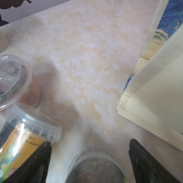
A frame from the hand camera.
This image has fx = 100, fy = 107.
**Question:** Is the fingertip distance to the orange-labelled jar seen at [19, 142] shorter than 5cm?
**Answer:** no

